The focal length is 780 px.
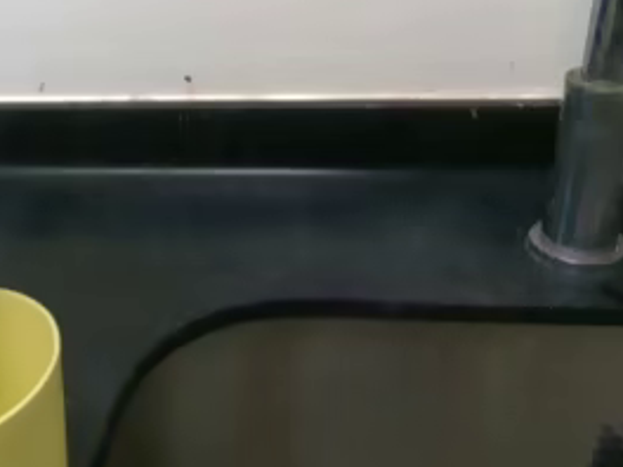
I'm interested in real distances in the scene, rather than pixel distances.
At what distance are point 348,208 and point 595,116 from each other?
0.144 m

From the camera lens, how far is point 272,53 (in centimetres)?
48.0

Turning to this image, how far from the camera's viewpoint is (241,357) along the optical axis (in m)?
0.377

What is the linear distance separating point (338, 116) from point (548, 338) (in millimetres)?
183

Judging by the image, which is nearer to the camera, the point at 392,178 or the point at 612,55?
the point at 612,55

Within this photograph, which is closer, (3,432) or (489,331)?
(3,432)

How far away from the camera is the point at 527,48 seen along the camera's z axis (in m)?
0.477

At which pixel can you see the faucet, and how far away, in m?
(619, 50), 0.370 m

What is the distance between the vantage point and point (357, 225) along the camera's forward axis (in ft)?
1.454

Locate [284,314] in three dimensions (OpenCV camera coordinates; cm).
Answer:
(-1.4, 3.9, 38.3)

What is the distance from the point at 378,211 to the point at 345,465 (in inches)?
5.56

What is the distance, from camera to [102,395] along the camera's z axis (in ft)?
1.078

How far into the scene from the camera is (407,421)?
0.390 metres

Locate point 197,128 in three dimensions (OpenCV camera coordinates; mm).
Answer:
(-74, -67, 488)

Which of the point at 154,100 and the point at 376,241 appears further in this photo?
the point at 154,100

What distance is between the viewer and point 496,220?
1.467 ft

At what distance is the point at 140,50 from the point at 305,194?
0.140m

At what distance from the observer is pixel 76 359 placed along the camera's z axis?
13.69 inches
